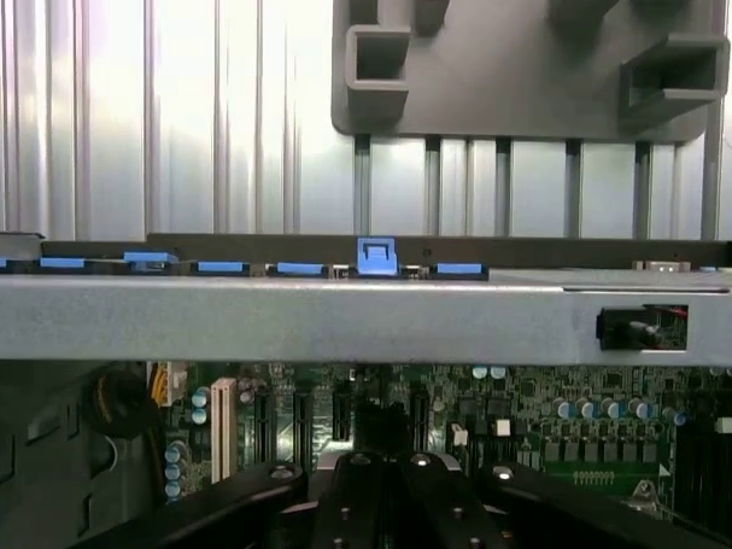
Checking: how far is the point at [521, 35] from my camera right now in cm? 26.1 cm
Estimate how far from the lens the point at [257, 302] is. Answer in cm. 9.9 cm
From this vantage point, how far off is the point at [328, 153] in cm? 26.5 cm
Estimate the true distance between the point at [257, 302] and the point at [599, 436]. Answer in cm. 22.9 cm
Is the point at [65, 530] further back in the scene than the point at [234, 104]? nope
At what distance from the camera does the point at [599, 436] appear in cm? 25.4 cm
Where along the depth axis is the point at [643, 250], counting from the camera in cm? 25.5 cm
